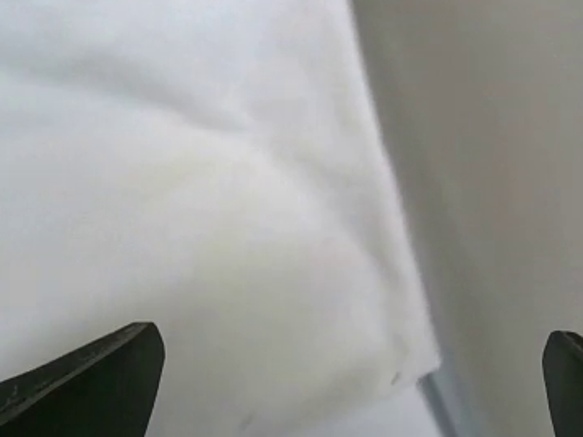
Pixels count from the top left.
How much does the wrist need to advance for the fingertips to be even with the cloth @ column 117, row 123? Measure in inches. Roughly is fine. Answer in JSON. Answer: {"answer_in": 5}
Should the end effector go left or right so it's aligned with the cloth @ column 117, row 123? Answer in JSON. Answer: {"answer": "left"}
